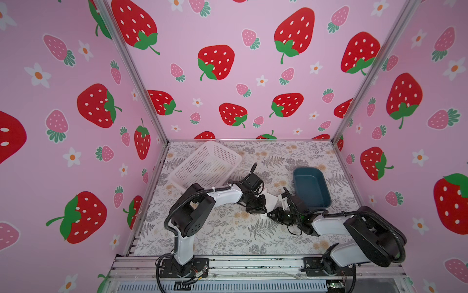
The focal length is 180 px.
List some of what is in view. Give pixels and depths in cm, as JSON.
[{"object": "dark teal plastic bin", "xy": [310, 184], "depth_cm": 101.0}, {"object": "aluminium frame rail", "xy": [198, 270], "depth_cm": 73.5}]
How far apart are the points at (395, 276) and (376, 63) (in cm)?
95.8
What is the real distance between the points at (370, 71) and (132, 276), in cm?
145.3
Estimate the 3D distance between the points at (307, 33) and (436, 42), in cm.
44.7
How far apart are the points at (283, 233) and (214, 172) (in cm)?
50.2
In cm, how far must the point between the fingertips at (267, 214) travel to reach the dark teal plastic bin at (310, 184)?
31.5
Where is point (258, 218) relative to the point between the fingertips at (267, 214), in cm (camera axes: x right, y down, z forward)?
-5.0, 1.6, -0.4
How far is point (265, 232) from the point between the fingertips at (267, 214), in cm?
8.6
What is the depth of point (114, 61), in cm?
78.5
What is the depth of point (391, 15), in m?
0.747
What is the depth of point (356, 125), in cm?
105.3
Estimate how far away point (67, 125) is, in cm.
56.9
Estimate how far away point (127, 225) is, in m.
0.868
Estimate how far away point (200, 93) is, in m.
1.011
